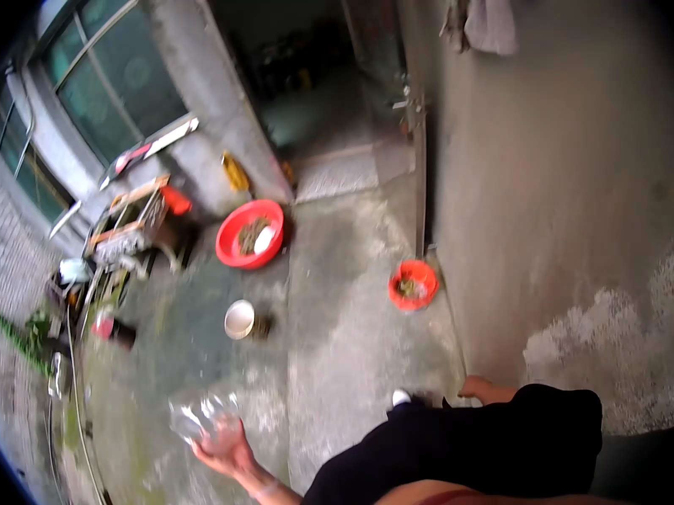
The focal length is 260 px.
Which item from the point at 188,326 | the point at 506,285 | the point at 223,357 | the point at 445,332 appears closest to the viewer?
the point at 506,285

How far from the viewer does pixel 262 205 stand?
2.07 m

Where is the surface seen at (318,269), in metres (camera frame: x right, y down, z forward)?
(-0.123, 0.118, 1.754)

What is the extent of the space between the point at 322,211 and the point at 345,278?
0.64 m

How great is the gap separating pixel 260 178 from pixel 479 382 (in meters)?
1.96

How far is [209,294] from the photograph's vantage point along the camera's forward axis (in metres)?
1.93

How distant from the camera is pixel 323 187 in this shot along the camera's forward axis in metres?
2.17

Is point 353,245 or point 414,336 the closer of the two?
point 414,336

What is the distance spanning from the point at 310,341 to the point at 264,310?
44.5 cm

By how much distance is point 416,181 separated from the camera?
112.0 centimetres

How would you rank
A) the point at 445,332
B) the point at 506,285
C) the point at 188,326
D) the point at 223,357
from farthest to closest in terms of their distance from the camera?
the point at 188,326, the point at 223,357, the point at 445,332, the point at 506,285

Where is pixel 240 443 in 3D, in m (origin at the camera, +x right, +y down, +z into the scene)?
(-0.178, 0.344, 0.348)

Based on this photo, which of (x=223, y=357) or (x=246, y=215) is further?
(x=246, y=215)

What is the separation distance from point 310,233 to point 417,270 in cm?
92.1

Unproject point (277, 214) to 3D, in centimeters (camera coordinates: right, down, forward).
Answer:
(-46.4, -29.2, 195.8)

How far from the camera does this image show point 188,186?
1.87 metres

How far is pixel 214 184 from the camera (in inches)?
75.45

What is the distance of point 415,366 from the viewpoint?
1.22 m

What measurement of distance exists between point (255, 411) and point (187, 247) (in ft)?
5.30

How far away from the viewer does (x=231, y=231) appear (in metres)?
2.03

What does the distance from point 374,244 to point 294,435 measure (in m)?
1.31

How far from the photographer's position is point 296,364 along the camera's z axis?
141.1cm
